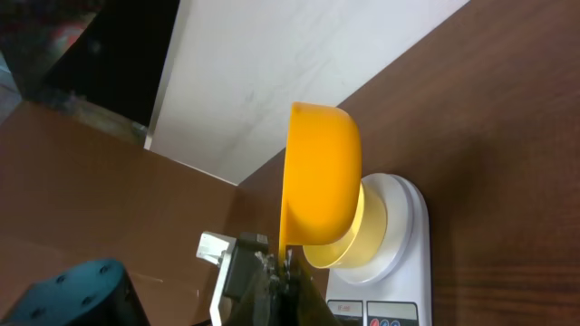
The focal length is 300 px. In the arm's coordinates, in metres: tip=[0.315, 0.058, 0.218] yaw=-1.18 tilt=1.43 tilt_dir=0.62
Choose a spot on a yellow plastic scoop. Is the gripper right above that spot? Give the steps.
Yellow plastic scoop: pixel (321, 185)
Spot straight below the gripper: below the image
Offset right in the image ≈ 0.019 m
Offset up in the image ≈ 0.023 m
Image right, in the arm's axes = (cos(yaw), sin(yaw)) = (cos(-1.18), sin(-1.18)) = (0.381, -0.925)
Image up, in the arm's axes = (-sin(yaw), cos(yaw)) = (0.925, 0.381)
Move = offset right * image right + offset up * image up = 0.019 * (0.381, -0.925) + 0.023 * (0.925, 0.381) = (0.029, -0.009) m
Target = tip + move = (0.315, 0.058) + (0.029, -0.009) = (0.344, 0.049) m
Distance to move = sqrt(0.029^2 + (-0.009)^2) = 0.030 m
Lined up (within 0.02 m)? 0.030 >= 0.02, so no
